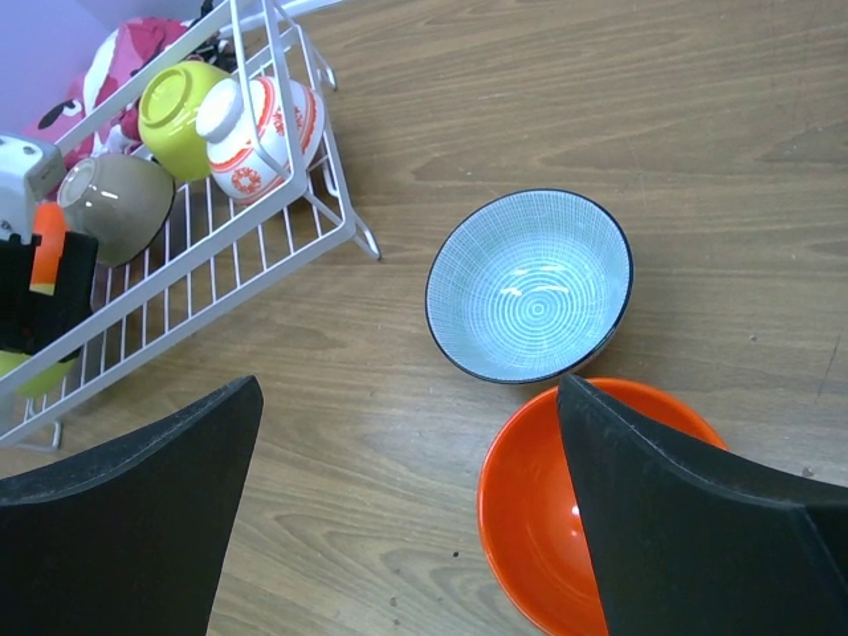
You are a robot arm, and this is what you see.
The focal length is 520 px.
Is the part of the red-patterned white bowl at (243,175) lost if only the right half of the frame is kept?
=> Yes.
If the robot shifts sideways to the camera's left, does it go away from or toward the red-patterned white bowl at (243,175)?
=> Toward.
